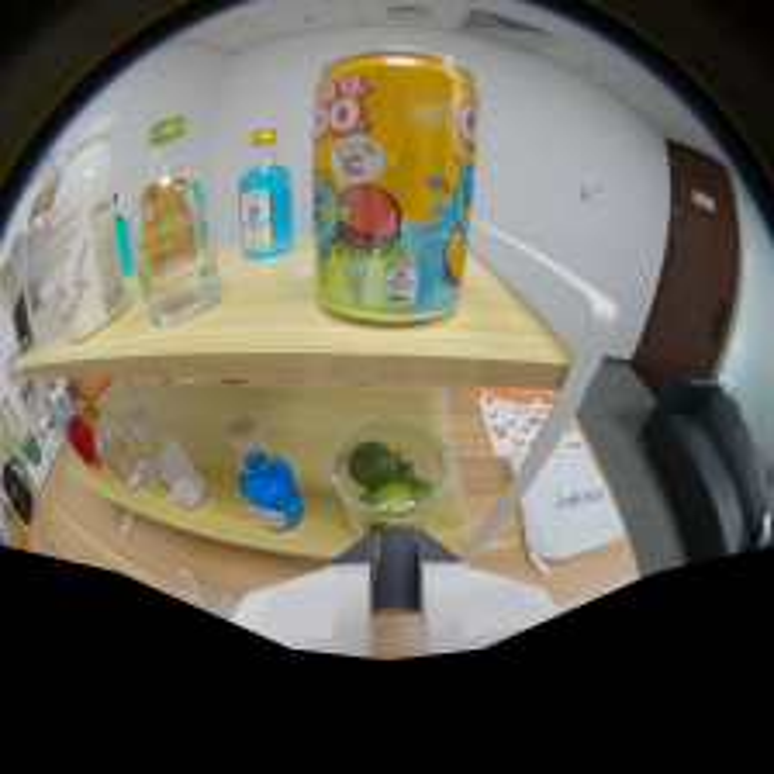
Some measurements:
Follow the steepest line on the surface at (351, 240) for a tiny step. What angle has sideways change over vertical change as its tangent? 2 deg
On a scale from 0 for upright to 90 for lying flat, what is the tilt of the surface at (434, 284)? 2 deg
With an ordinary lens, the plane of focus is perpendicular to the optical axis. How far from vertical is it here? 38 deg
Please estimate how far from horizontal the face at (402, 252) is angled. 88 deg
